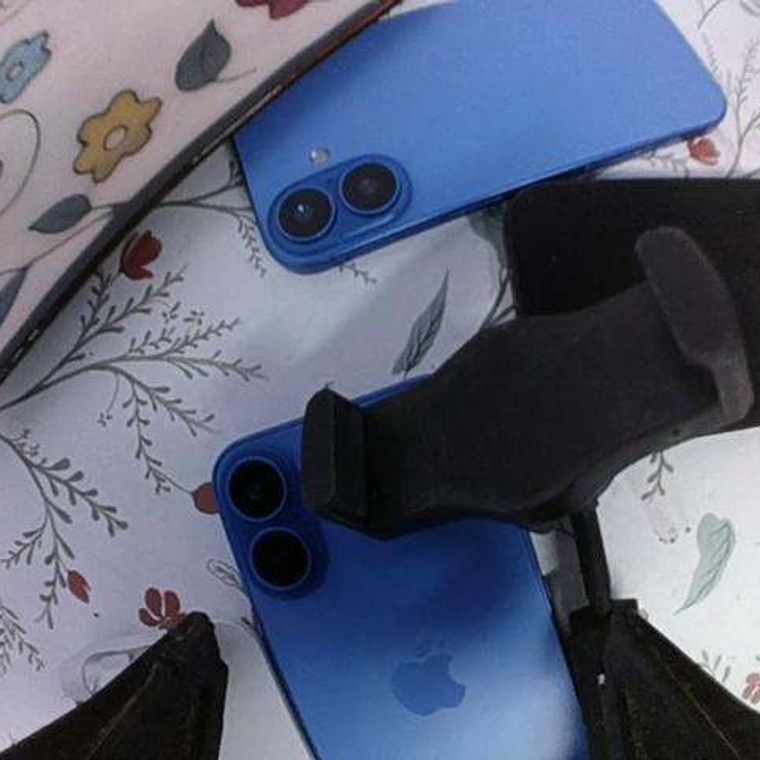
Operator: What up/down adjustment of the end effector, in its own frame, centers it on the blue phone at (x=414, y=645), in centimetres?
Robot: It's 2.4 cm down in the gripper's frame.
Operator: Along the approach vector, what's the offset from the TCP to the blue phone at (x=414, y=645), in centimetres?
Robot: 1.7 cm from the fingertips.
